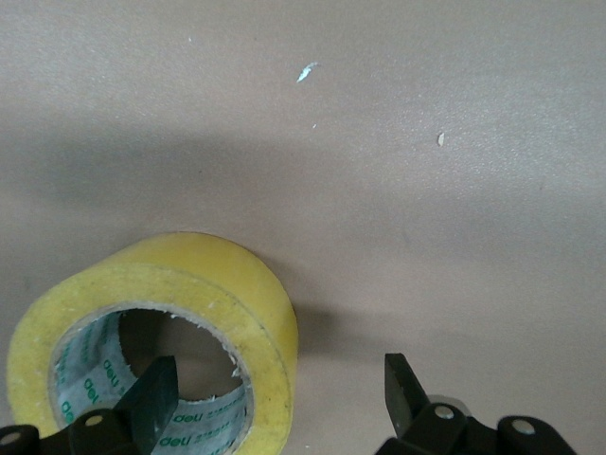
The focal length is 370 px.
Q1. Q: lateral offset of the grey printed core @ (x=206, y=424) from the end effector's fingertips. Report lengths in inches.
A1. The off-center distance of the grey printed core @ (x=206, y=424) from the gripper centerline is 1.4 in left.

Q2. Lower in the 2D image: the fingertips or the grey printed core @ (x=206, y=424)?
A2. The grey printed core @ (x=206, y=424) is lower in the 2D image.

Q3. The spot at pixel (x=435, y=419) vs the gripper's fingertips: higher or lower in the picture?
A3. In the picture, the spot at pixel (x=435, y=419) appears lower than the gripper's fingertips.

